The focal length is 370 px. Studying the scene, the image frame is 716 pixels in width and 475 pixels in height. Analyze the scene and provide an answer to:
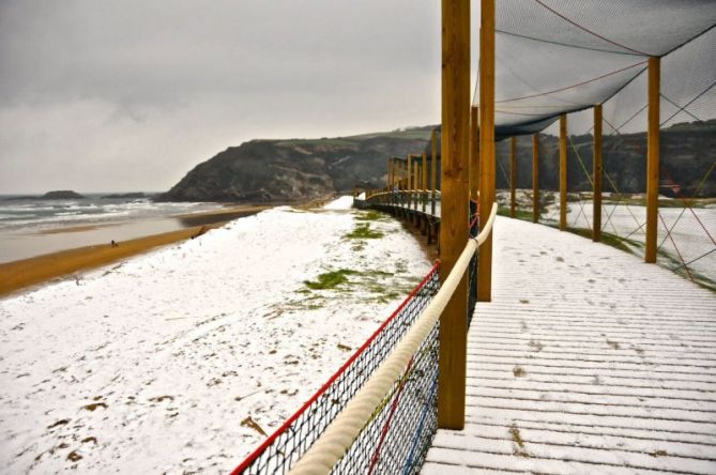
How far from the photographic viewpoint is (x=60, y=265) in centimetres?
1647

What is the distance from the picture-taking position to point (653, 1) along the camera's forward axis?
491cm

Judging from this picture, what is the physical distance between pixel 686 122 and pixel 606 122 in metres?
2.70

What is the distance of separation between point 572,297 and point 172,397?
18.8 feet

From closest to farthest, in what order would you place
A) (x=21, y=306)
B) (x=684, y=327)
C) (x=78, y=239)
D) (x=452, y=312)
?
(x=452, y=312) < (x=684, y=327) < (x=21, y=306) < (x=78, y=239)

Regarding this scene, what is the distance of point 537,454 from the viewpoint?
254 centimetres

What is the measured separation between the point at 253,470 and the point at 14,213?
70.2 meters

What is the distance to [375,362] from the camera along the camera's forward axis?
5.05m

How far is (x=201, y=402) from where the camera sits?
14.8 ft

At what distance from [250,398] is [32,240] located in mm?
30723

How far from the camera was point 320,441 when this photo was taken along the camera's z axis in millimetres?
849

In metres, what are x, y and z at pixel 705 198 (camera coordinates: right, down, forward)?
(18.15, -2.04, 19.56)

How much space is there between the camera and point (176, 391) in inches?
190

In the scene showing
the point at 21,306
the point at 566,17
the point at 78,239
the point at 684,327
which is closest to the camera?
the point at 684,327

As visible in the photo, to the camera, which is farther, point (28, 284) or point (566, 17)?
point (28, 284)

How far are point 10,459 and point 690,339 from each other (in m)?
7.42

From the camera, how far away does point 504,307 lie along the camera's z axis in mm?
5434

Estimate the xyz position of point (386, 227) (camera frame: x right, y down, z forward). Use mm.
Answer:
(1459, -513, 18938)

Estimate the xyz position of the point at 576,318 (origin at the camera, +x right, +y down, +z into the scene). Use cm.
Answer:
(284, 105, 488)

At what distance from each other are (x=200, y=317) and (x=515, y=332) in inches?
237

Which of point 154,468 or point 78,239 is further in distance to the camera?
point 78,239

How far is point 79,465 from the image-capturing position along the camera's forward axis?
374cm

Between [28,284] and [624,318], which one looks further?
[28,284]
